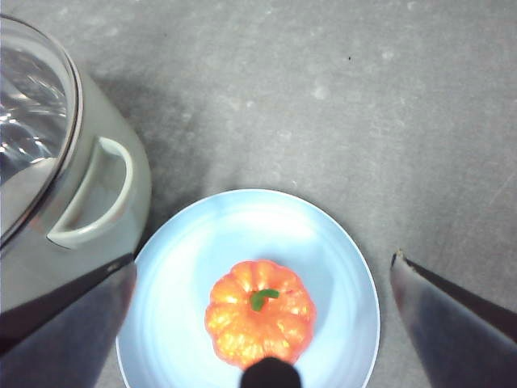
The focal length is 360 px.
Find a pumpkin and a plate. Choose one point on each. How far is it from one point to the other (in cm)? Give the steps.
Pumpkin: pixel (261, 310), depth ≈ 24.4 cm
Plate: pixel (229, 228), depth ≈ 32.3 cm
Difference in the image plane ≈ 5.6 cm
Depth difference = 32.3 - 24.4 = 7.9 cm
Total distance = √(difference in the image plane² + depth difference²) = √(5.6² + 7.9²) = 9.7 cm
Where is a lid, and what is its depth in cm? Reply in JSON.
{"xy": [38, 97], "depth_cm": 30.7}
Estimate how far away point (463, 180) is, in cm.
32.7
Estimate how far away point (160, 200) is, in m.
0.346
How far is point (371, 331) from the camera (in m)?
0.266
